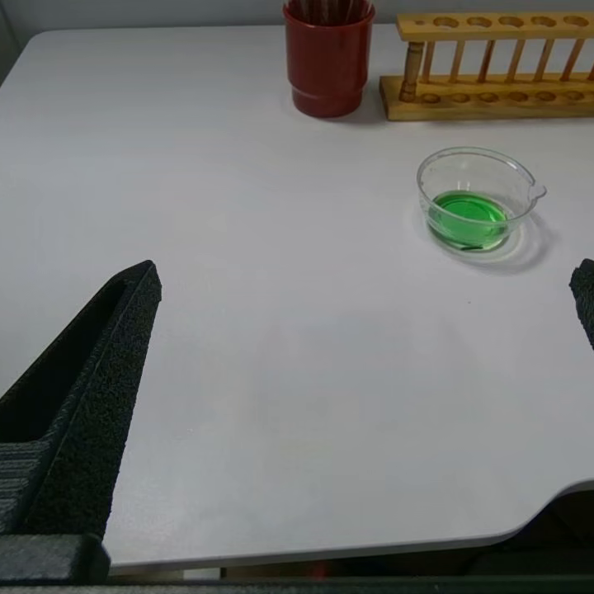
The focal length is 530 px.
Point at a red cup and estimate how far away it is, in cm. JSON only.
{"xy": [329, 53], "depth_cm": 46.0}
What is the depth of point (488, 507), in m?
0.277
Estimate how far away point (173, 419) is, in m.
0.307
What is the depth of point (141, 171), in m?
0.449
